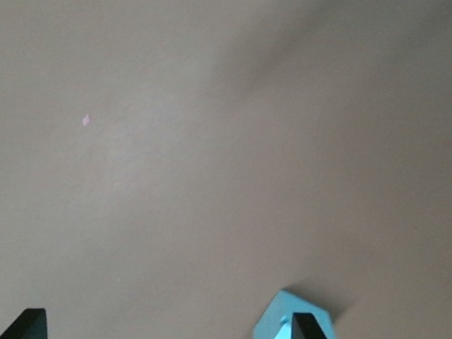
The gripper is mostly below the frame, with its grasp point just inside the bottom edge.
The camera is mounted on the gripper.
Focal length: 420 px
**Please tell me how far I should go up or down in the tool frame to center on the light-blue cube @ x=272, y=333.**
down: 11.3 cm

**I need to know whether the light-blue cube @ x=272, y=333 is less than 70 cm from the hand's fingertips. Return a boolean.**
true

